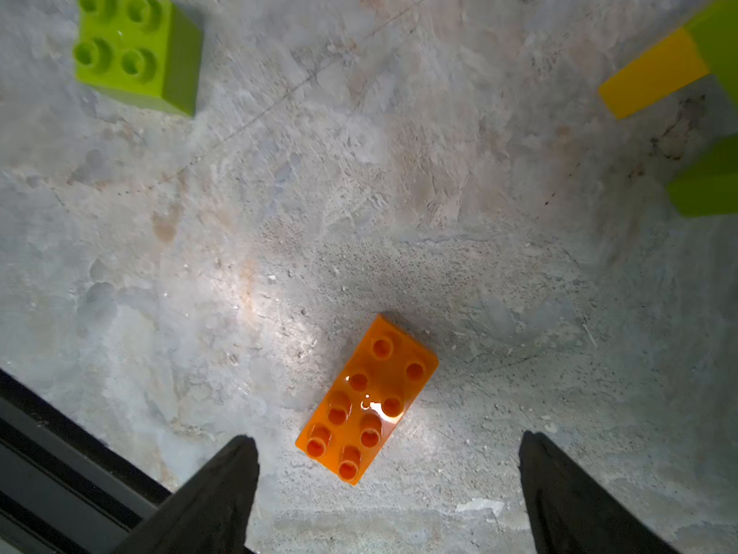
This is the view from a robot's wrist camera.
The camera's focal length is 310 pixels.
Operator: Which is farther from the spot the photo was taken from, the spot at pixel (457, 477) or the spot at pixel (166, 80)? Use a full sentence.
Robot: As for the spot at pixel (457, 477) and the spot at pixel (166, 80), the farther away is the spot at pixel (457, 477).
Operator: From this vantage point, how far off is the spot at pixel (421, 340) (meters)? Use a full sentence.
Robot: The z-distance from the camera to the spot at pixel (421, 340) is 0.138 m.
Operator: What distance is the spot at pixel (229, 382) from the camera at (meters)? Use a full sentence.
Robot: From the look of it, the spot at pixel (229, 382) is 0.143 m from the camera.
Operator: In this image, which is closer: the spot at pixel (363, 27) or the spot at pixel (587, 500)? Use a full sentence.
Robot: Of the spot at pixel (587, 500) and the spot at pixel (363, 27), the one nearer the lens is the spot at pixel (587, 500).
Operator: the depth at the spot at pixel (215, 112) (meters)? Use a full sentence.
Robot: The estimated depth of the spot at pixel (215, 112) from the camera is 0.131 m.
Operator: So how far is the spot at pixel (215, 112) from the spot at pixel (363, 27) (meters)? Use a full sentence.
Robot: A string stretched from the spot at pixel (215, 112) to the spot at pixel (363, 27) would measure 0.068 m.
